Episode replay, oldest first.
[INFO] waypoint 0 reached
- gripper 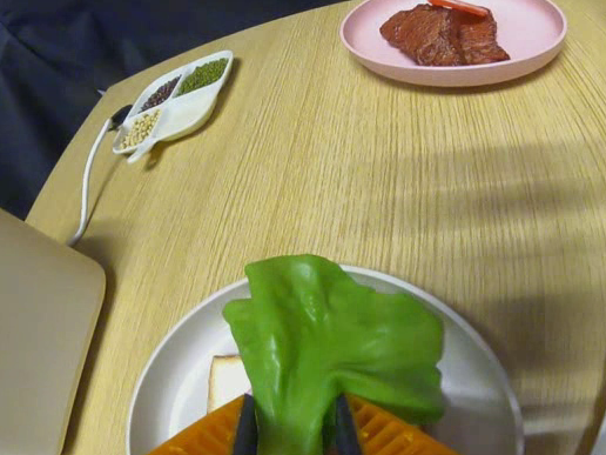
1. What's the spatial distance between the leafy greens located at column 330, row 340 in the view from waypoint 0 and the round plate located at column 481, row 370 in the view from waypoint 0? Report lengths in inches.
2.7
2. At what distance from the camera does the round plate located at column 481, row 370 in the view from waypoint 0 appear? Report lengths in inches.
5.5
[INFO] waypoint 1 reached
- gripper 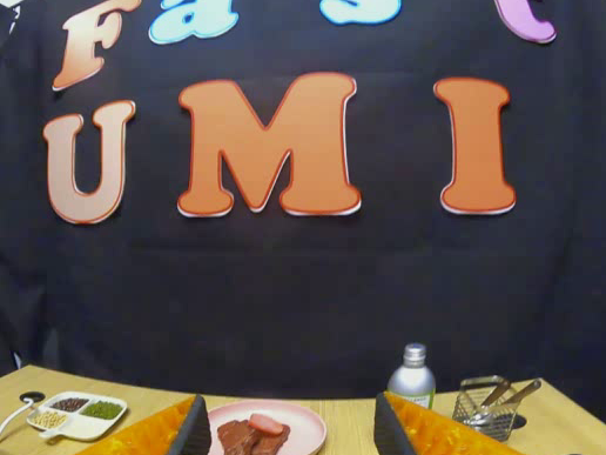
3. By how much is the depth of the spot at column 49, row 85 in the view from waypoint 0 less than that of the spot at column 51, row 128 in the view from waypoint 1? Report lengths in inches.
4.9
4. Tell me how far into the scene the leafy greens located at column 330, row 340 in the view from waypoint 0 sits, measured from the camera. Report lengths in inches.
6.0
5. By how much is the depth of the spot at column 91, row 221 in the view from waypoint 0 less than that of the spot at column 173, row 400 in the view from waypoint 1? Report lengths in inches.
10.0
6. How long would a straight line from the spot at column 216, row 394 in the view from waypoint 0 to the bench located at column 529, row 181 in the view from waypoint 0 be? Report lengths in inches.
8.8
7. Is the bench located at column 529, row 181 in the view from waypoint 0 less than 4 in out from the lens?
No
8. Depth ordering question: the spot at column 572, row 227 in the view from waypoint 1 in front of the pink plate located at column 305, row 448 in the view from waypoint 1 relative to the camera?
No
